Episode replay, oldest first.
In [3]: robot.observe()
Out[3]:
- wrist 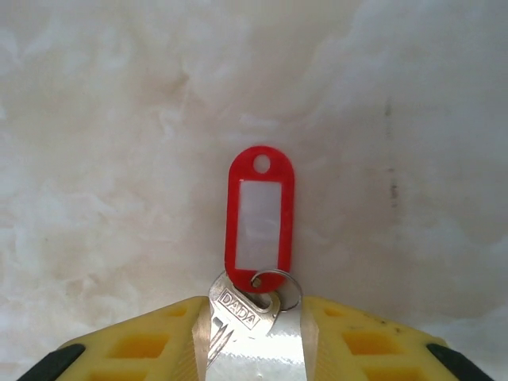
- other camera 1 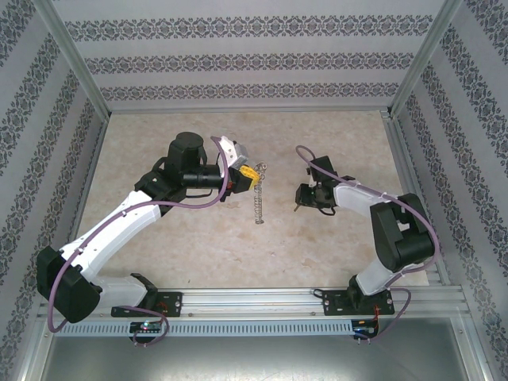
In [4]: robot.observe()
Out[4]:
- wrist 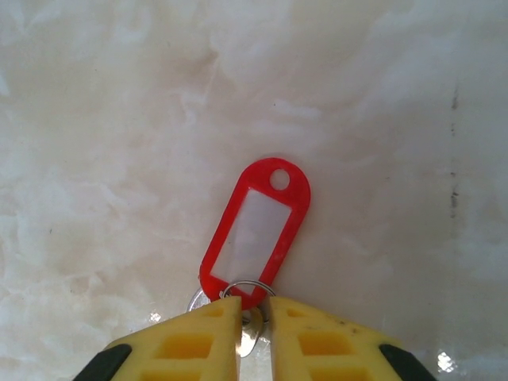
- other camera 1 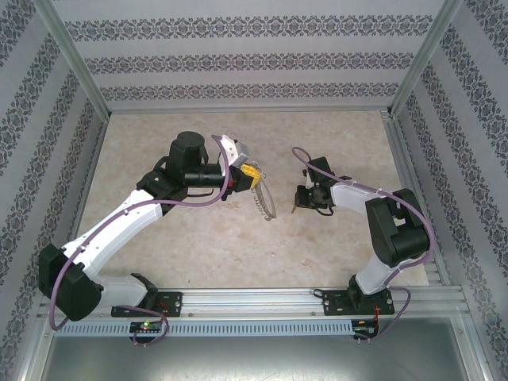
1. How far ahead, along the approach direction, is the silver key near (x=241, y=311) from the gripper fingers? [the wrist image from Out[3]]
12 millimetres
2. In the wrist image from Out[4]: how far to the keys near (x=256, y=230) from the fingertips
24 millimetres
